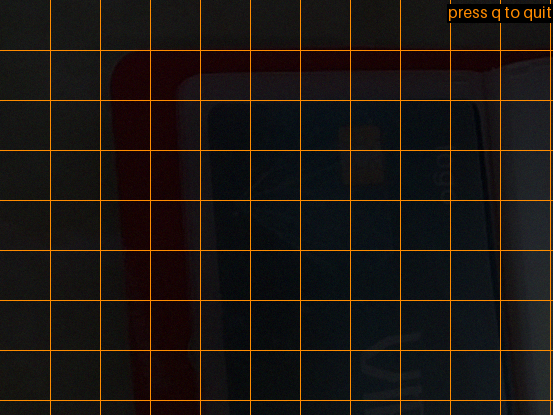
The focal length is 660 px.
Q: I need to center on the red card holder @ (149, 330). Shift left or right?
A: left
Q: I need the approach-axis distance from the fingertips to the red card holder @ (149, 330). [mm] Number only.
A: 18
